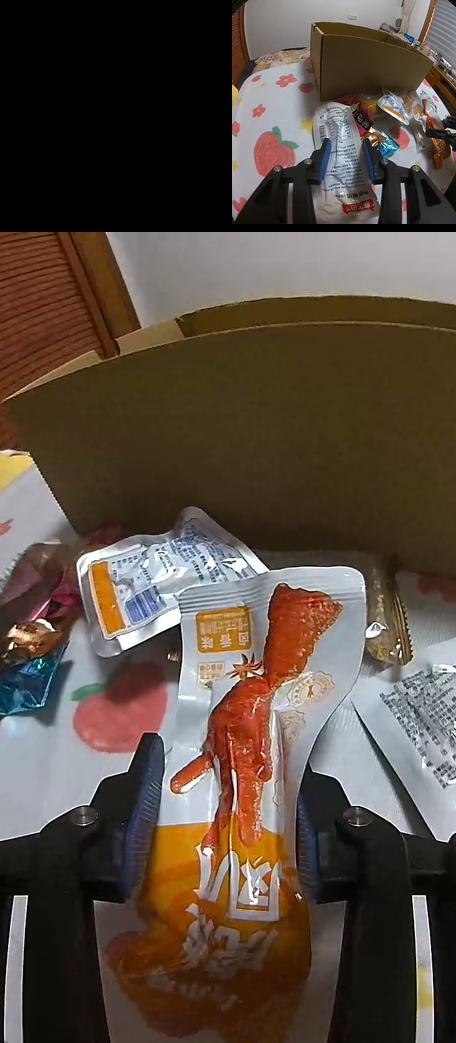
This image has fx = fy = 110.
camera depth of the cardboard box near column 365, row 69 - 162 millimeters
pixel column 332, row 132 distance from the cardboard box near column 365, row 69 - 112 millimeters
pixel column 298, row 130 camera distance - 155 millimeters
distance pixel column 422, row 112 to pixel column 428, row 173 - 126 millimeters
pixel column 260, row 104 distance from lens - 170 millimeters
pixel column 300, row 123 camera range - 163 millimeters
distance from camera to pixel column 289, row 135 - 146 millimeters
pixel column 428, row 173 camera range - 128 millimeters
